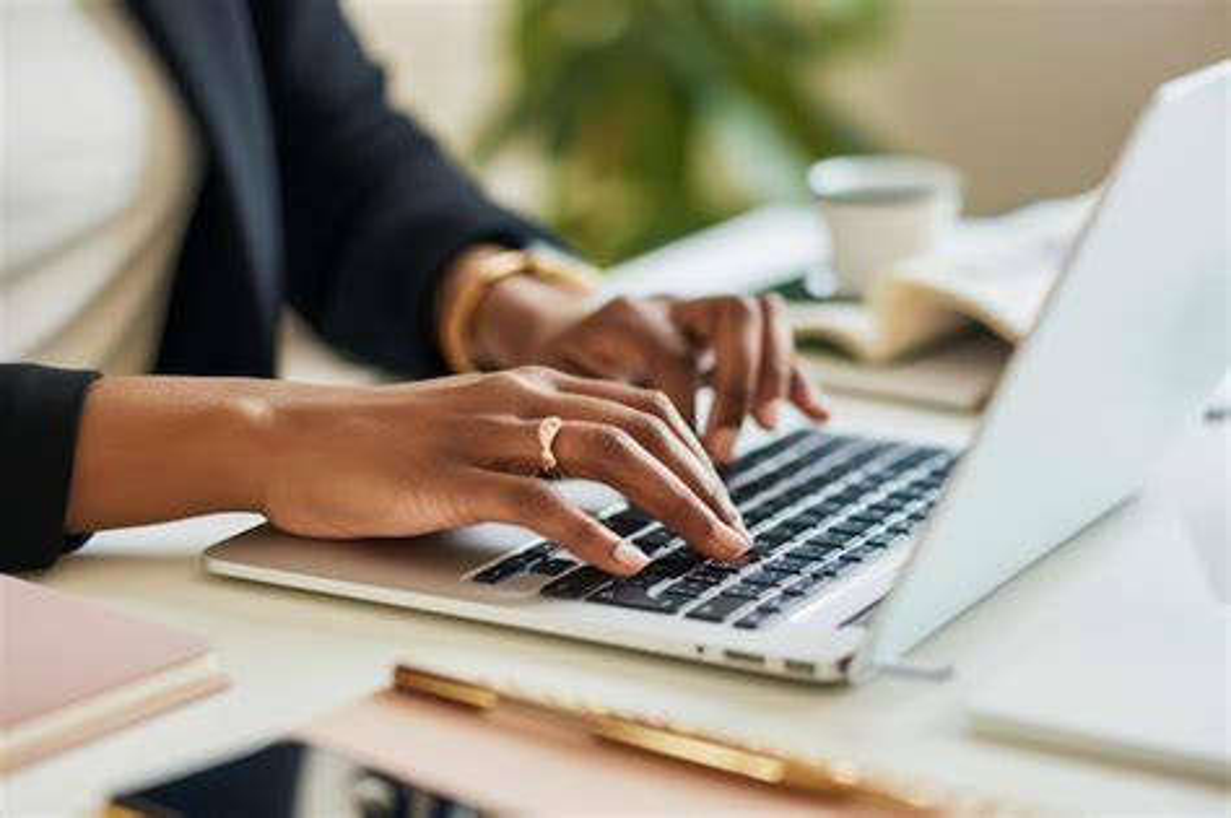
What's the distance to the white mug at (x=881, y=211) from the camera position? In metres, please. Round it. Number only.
1.8
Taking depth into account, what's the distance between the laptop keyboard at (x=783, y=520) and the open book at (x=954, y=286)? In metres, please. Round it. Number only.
0.3
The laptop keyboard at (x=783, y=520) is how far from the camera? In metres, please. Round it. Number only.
1.3
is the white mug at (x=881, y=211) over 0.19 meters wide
No
